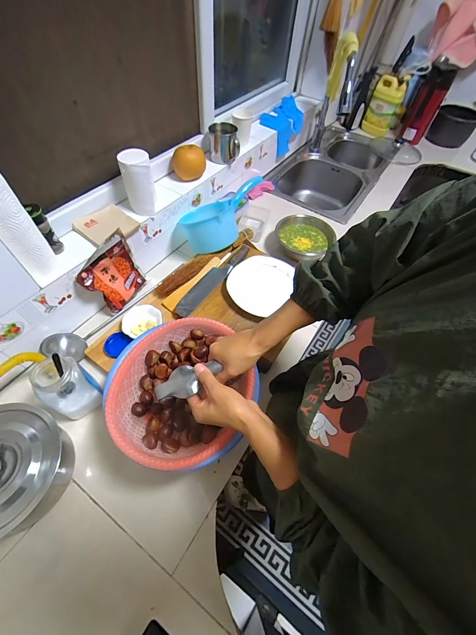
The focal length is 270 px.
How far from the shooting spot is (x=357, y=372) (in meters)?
0.287

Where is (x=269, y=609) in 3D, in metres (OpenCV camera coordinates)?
(0.111, 1.035, 0.943)

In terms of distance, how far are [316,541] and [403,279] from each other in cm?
29.6

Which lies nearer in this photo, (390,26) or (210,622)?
(210,622)

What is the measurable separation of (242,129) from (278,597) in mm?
1672

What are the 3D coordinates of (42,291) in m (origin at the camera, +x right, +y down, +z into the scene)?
(-0.413, -0.055, 0.560)

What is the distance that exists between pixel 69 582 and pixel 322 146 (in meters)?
1.701

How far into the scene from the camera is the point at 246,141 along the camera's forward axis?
1000mm

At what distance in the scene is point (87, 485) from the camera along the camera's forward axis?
1.683 ft

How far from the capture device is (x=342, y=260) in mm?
355

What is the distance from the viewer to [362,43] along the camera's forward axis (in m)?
1.073

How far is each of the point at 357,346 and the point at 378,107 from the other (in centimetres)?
146.6

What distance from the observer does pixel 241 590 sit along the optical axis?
0.983m

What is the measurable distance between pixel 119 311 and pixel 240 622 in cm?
115.0

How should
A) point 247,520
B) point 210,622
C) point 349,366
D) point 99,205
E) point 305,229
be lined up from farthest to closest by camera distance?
point 247,520
point 305,229
point 99,205
point 210,622
point 349,366

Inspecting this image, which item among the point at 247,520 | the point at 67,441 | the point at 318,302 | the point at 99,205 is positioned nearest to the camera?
the point at 318,302

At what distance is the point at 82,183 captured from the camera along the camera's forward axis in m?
0.633

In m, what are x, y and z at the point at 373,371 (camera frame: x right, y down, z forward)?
(0.135, 0.053, 0.266)

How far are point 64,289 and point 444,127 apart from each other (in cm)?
164.0

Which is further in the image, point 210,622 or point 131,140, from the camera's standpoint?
point 131,140

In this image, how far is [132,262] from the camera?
28.73 inches

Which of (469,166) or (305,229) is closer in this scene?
(305,229)

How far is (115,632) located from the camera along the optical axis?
0.407m
